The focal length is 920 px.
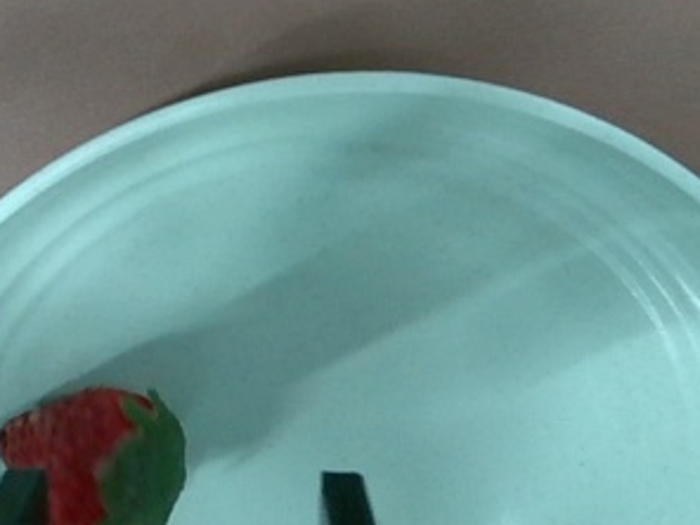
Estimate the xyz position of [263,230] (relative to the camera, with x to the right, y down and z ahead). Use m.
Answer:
(-0.017, -0.006, 0.177)

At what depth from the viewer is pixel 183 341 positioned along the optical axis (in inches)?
7.23

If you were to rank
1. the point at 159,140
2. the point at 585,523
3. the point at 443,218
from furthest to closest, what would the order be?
the point at 585,523 → the point at 443,218 → the point at 159,140

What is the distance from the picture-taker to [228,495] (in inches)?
7.75

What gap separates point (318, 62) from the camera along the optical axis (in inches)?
6.83

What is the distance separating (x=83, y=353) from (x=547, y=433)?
0.098m

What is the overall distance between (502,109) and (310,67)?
0.038 meters

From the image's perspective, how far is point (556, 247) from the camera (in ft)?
0.609

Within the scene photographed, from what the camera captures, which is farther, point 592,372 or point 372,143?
point 592,372

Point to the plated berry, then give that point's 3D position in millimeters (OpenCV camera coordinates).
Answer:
(95, 469), at (-47, 38, 168)

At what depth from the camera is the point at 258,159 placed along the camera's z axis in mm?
169

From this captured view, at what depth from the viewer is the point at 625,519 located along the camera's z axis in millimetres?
211

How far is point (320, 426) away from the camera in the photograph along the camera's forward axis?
0.639ft

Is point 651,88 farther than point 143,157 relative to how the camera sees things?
Yes

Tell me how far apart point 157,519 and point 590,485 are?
0.304 feet

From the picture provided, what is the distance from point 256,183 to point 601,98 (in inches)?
2.78

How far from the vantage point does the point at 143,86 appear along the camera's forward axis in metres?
0.169

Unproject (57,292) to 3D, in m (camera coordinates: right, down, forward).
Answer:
(-0.056, 0.006, 0.171)
